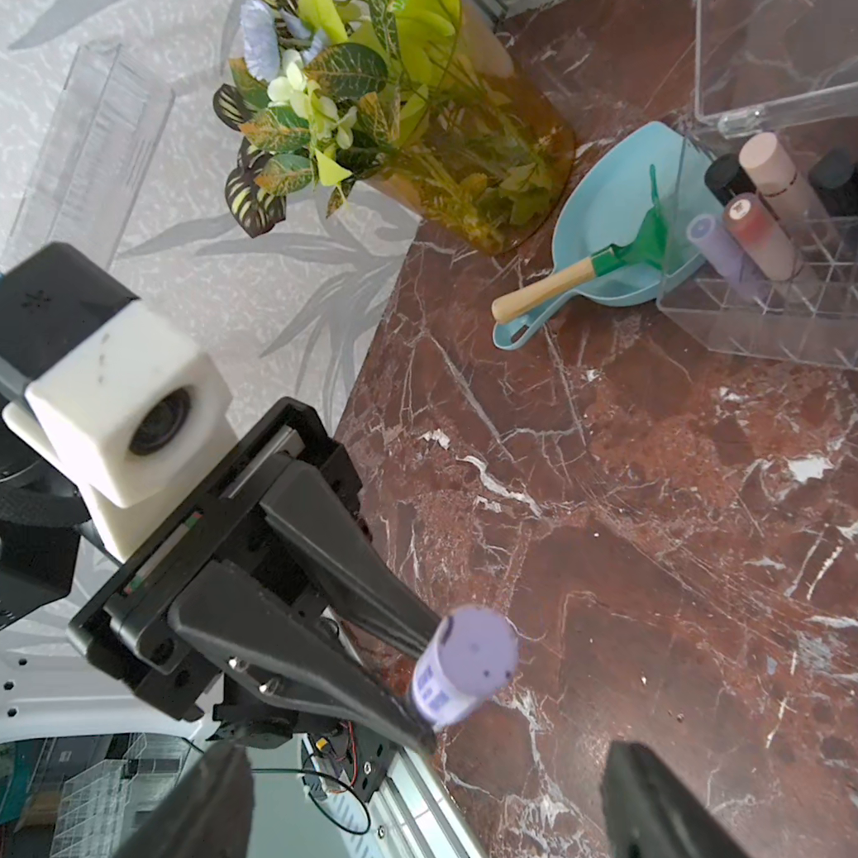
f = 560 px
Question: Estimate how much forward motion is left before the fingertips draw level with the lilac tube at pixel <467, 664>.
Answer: 0.025 meters

